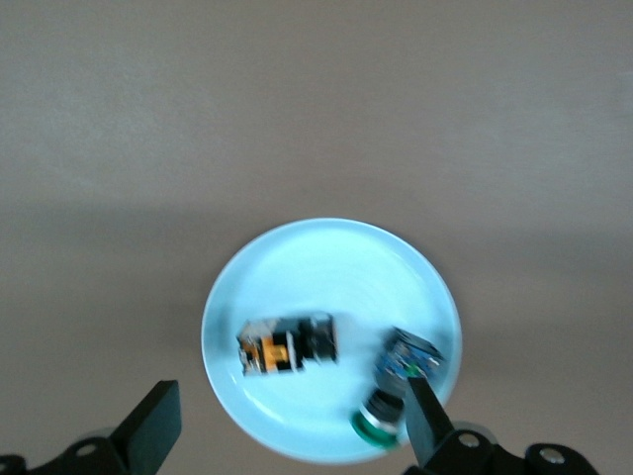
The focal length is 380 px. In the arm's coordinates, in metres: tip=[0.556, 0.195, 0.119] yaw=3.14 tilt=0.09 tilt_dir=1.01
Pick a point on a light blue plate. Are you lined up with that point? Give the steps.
Light blue plate: at (348, 269)
Where the gripper would land: (314, 296)
Offset right in the picture ≈ 0.026 m
Offset up in the picture ≈ 0.020 m
Picture right, in the arm's axes = (cos(yaw), sin(yaw)) = (cos(3.14), sin(3.14)) = (-1.000, 0.002)
Picture up, in the arm's axes = (-sin(yaw), cos(yaw)) = (-0.002, -1.000)
Move = offset right × picture right + offset up × picture up = 0.026 × (-1.000, 0.002) + 0.020 × (-0.002, -1.000) = (-0.026, -0.020) m
Goal = tip + move = (0.556, 0.195) + (-0.026, -0.020) = (0.530, 0.175) m
Length of the move = √((-0.026)² + (-0.020)²) = 0.033 m
Lined up (within 0.02 m)? 0.033 ≥ 0.02, so no
